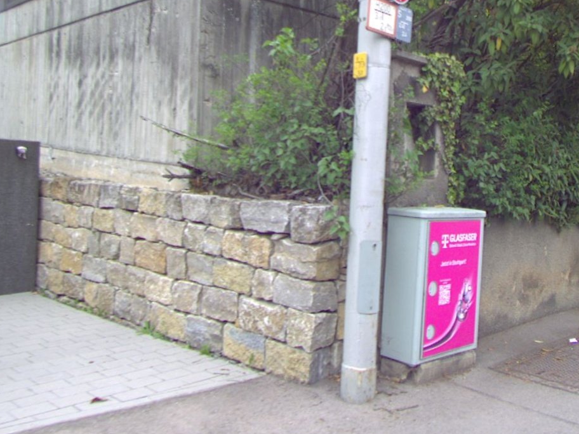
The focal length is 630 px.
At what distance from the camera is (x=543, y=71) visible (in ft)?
17.9

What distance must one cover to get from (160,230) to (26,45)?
457cm

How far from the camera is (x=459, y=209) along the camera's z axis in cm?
428

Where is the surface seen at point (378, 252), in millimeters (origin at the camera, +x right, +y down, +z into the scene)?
(598, 227, 4239)

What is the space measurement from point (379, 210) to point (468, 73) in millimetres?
1886

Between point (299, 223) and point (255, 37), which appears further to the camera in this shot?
point (255, 37)

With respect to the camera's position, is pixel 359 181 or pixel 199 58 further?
pixel 199 58

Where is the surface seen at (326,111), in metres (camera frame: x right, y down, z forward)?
(0.27, -0.74, 4.59)

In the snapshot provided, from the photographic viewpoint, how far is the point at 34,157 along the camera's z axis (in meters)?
7.09

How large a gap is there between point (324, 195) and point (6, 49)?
674 centimetres

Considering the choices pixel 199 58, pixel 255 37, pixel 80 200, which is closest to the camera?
pixel 199 58

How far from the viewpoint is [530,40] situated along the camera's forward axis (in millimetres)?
5597

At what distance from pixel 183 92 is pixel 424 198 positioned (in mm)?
2605

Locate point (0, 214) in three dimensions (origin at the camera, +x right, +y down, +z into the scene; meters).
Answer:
(-3.09, -0.03, 6.86)

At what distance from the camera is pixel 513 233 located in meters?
5.46

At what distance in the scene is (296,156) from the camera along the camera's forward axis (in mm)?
4784

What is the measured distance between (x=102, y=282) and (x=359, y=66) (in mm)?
3618

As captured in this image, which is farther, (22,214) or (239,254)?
(22,214)

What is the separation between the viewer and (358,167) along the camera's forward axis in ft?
12.6

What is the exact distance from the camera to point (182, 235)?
17.0 feet

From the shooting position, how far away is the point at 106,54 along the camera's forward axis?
6894mm

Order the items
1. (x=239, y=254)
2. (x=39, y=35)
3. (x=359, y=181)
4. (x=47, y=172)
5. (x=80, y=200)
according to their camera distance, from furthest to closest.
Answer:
(x=39, y=35) > (x=47, y=172) > (x=80, y=200) > (x=239, y=254) > (x=359, y=181)

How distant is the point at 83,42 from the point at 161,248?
3.12 m
